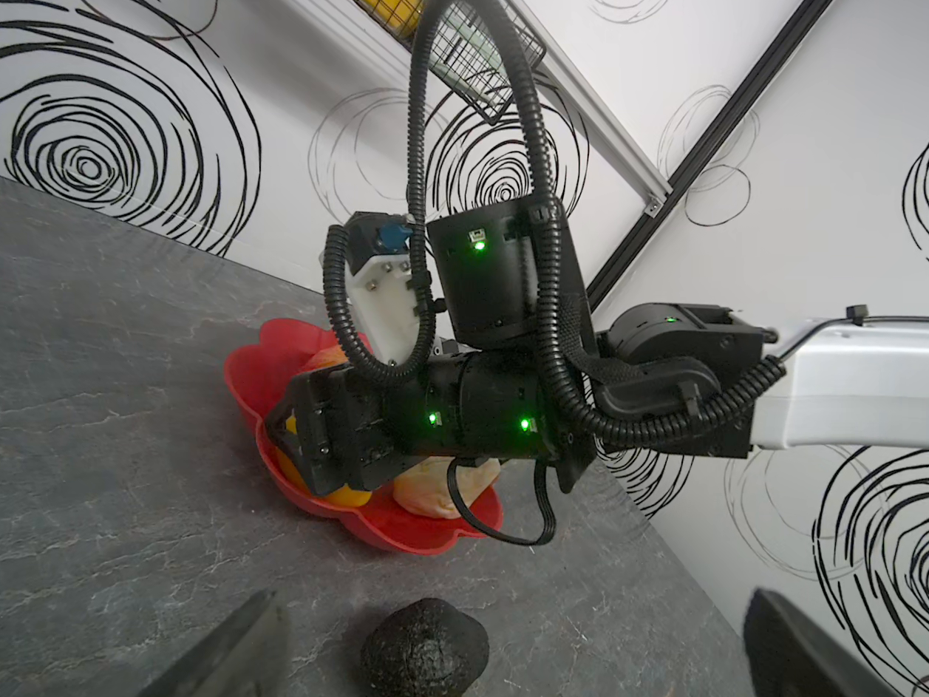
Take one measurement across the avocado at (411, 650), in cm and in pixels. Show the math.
True size ≈ 5.9 cm
Edges: (382, 622), (461, 696)
Size in pixels = √((461 − 382)² + (696 − 622)²) = 108 px
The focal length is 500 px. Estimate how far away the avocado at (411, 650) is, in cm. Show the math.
Distance from the camera = focal length × true size / size in pixels = 500 × 5.9 / 108 = 27.3 cm
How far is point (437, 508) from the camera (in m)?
0.404
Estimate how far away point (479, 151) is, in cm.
72.8
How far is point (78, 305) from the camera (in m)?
0.376
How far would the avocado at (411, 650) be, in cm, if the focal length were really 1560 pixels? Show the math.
Distance from the camera = focal length × true size / size in pixels = 1560 × 5.9 / 108 = 85.2 cm
